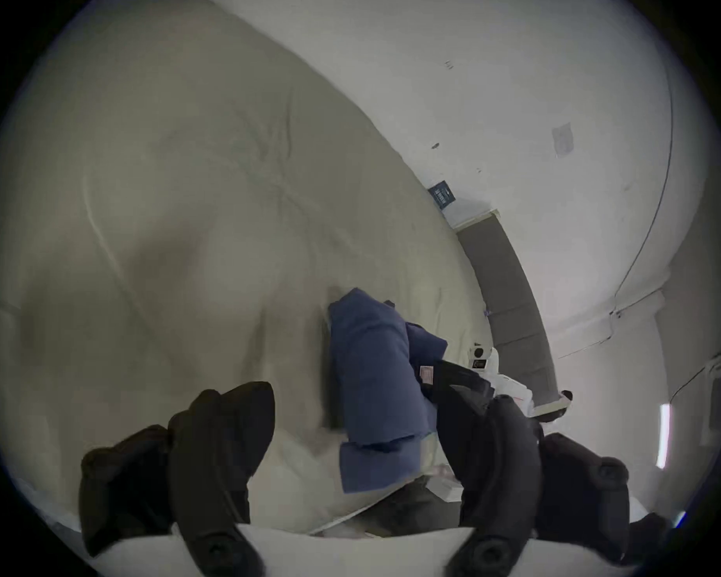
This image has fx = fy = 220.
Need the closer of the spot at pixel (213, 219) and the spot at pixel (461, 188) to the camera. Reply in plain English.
Closer: the spot at pixel (213, 219)
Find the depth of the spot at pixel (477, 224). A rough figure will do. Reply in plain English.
I'd estimate 1260 millimetres.
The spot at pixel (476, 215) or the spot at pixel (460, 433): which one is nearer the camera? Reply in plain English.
Pretty sure it's the spot at pixel (460, 433).
